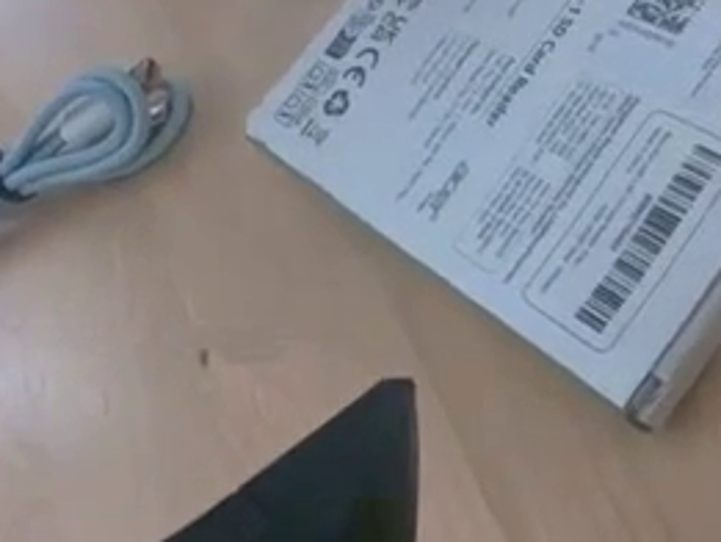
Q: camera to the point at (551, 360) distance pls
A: About 156 mm
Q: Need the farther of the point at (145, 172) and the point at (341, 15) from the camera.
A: The point at (145, 172)
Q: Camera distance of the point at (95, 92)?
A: About 243 mm
